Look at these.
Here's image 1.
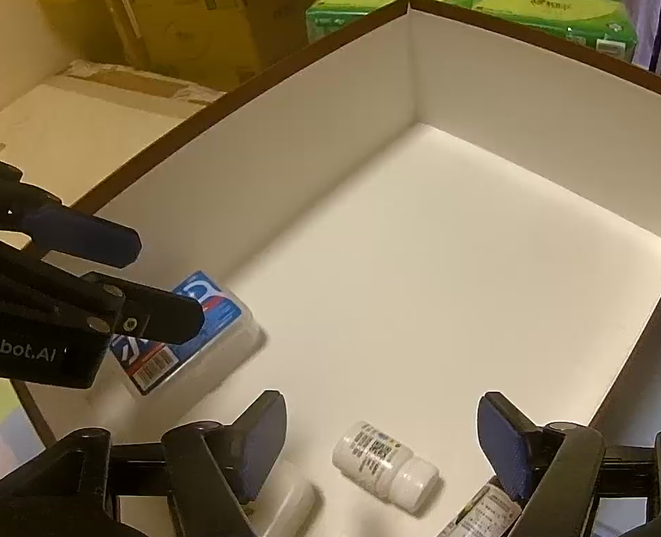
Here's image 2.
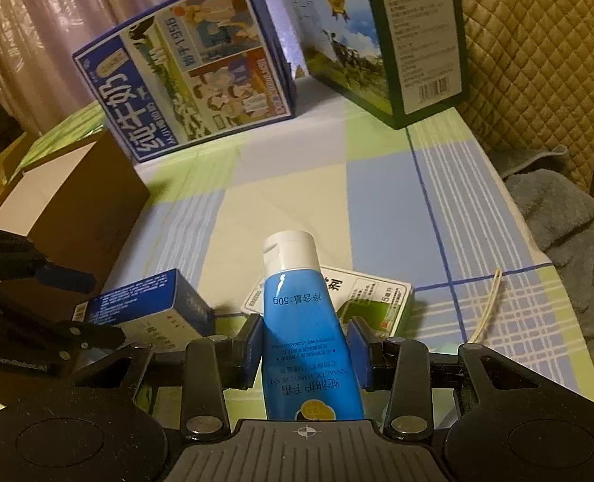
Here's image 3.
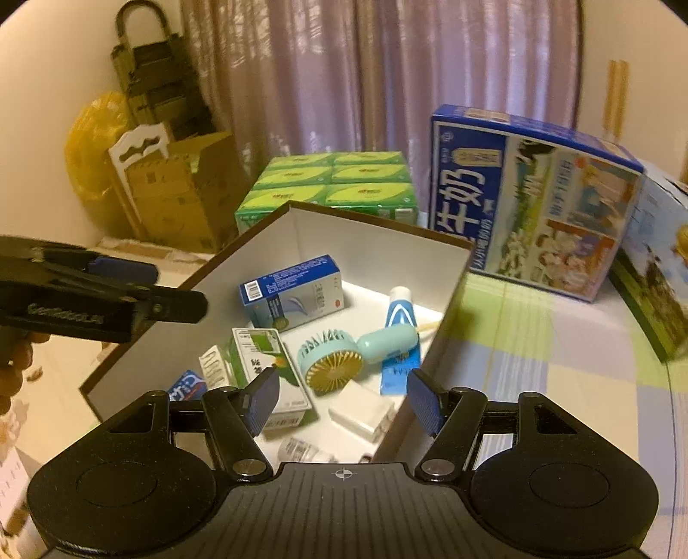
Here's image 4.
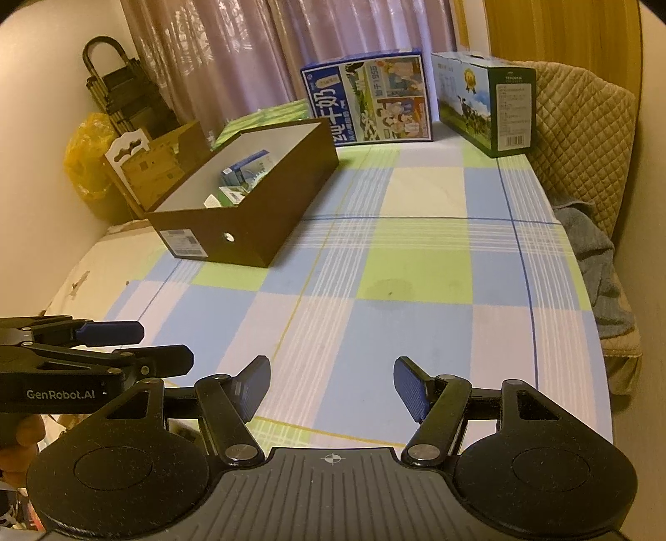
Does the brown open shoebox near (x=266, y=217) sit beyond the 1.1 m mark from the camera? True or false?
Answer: False
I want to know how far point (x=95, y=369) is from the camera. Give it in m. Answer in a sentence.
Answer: From the look of it, point (x=95, y=369) is 0.106 m from the camera.
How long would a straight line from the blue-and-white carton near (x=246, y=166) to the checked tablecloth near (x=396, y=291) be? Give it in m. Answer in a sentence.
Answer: Measured in 3D, the distance from the blue-and-white carton near (x=246, y=166) to the checked tablecloth near (x=396, y=291) is 0.469 m.
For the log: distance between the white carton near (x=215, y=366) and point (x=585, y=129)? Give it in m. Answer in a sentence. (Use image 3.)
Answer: Going straight from the white carton near (x=215, y=366) to point (x=585, y=129) covers 1.284 m.
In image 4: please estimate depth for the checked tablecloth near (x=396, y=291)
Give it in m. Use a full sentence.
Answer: The distance between the camera and the checked tablecloth near (x=396, y=291) comes out to 0.397 m.
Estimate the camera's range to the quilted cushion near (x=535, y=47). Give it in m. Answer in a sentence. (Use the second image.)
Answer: The estimated depth of the quilted cushion near (x=535, y=47) from the camera is 0.438 m.
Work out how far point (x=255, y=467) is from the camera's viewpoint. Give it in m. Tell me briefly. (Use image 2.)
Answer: Point (x=255, y=467) sits 0.047 m from the camera.
